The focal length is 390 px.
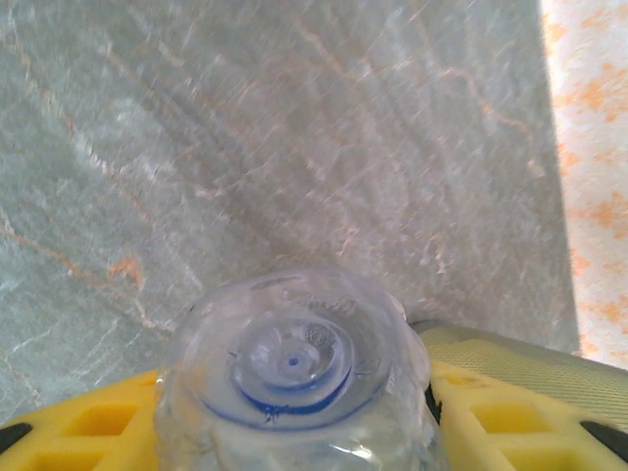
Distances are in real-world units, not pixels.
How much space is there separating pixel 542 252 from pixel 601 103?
0.168 meters

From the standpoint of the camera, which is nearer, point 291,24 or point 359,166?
point 291,24

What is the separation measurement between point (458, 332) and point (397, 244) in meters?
0.089

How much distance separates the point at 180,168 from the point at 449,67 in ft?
0.765

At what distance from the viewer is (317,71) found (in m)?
0.242

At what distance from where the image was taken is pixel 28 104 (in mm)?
165

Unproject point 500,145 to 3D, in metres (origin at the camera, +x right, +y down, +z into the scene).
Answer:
(0.180, -0.085, 0.361)

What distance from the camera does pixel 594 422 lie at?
62 mm

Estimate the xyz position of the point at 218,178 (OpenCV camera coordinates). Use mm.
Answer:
(-51, -32, 215)

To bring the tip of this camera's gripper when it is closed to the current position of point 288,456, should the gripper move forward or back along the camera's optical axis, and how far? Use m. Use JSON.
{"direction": "back", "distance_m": 0.034}

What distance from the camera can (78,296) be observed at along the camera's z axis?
7.23 inches

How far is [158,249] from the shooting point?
7.94 inches

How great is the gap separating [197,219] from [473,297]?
273 mm

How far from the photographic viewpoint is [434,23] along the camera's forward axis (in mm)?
294

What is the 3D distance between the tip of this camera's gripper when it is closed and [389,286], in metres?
0.214

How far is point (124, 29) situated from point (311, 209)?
0.139 m

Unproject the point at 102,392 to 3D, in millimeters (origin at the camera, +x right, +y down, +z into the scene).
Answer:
(-41, 31, 75)

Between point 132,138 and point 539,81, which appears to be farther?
point 539,81

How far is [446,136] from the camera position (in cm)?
31.7

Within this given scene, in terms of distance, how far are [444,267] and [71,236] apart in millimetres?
278

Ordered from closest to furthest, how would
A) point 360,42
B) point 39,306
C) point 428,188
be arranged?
1. point 39,306
2. point 360,42
3. point 428,188

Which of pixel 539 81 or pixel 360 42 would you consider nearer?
pixel 360 42

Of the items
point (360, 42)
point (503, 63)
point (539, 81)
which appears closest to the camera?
point (360, 42)

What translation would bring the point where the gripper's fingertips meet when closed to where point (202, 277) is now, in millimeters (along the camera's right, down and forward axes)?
(-61, -12, 123)

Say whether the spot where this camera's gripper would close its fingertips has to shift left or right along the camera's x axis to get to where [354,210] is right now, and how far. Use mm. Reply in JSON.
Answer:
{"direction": "right", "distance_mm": 31}

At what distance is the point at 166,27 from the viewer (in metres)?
0.192

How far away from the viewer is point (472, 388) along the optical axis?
0.241ft
